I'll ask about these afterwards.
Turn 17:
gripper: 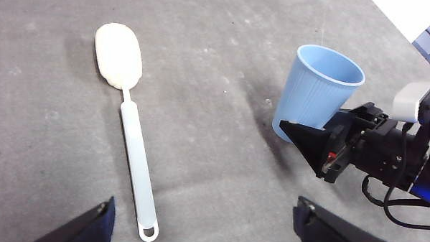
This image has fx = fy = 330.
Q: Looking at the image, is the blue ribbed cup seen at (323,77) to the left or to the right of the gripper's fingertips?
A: right
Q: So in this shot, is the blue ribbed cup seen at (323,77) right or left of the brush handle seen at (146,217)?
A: right
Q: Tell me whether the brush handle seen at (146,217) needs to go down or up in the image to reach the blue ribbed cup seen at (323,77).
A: up
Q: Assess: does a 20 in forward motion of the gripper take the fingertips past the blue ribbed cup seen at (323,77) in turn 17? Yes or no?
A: Yes.
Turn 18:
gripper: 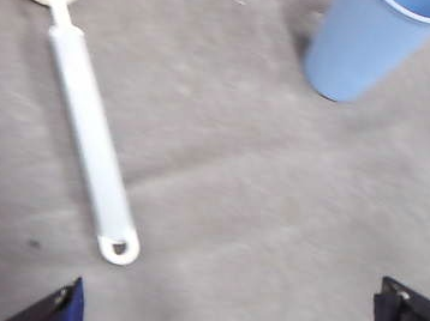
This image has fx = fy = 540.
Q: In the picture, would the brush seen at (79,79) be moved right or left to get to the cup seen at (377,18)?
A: right
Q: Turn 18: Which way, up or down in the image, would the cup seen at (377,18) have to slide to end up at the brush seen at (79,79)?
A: down
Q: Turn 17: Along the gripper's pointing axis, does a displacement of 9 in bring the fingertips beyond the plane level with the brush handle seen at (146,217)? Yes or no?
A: Yes.
